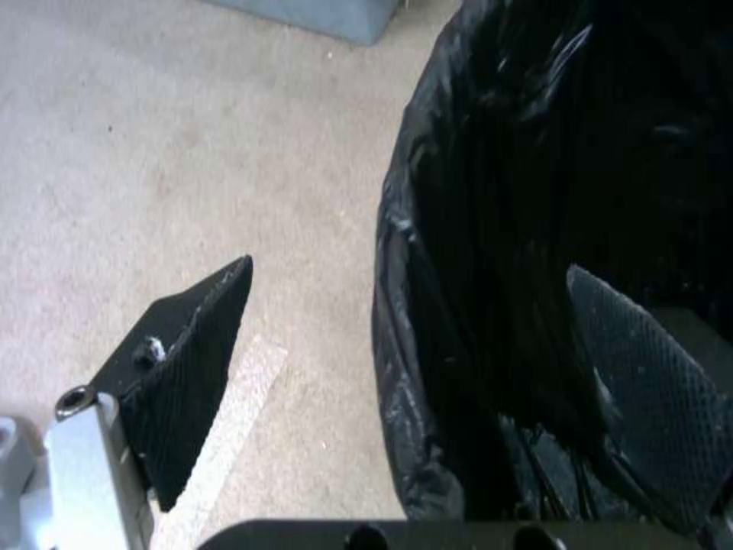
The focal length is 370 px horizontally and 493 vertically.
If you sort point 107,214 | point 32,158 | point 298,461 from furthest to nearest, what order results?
point 32,158 → point 107,214 → point 298,461

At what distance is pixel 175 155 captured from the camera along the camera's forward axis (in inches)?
21.07

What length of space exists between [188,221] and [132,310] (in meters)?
0.106

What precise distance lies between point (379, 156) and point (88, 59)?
0.611m

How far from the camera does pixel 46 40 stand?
738 mm

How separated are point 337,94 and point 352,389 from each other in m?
0.303

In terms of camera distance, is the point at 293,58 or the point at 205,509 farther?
the point at 293,58

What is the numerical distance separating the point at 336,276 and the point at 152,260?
25.3cm

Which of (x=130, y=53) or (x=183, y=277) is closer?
(x=183, y=277)

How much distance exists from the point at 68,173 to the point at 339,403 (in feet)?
1.764

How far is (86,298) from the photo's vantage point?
478 millimetres

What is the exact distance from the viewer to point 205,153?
523mm

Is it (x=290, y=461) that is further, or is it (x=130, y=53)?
(x=130, y=53)

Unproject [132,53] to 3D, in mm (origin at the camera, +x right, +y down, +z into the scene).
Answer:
(-417, -304, 654)

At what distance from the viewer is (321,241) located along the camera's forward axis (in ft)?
1.398

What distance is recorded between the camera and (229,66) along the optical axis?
0.577 meters

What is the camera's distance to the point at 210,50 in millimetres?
602

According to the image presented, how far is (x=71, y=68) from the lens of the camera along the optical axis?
2.241ft

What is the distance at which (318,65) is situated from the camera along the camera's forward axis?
52.9 cm

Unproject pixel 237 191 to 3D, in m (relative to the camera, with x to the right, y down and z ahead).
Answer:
(-0.167, -0.087, 0.483)

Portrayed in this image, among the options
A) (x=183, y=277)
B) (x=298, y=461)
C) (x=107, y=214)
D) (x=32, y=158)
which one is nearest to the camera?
(x=298, y=461)

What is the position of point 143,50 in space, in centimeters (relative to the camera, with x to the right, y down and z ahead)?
(-39.2, -30.4, 64.7)

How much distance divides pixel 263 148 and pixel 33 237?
1.203 feet
